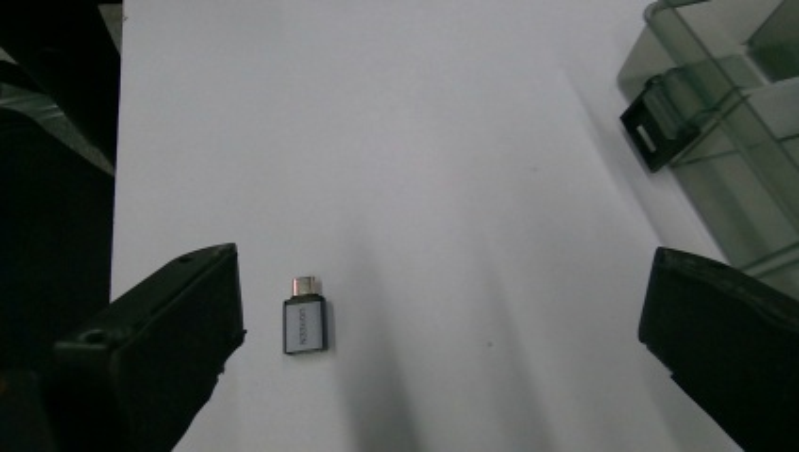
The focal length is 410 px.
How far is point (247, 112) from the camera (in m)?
0.189
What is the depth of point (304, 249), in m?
0.159
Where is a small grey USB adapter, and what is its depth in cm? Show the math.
Location: (304, 306)
Opposite edges: (303, 277), (306, 350)
Apparent span = sqrt((306 - 303)^2 + (350 - 277)^2) = 73 px
Physical span: about 2.6 cm
Depth = focal length * physical span / apparent span = 410 * 2.6 / 73 = 14.6 cm
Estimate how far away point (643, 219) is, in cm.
15.6
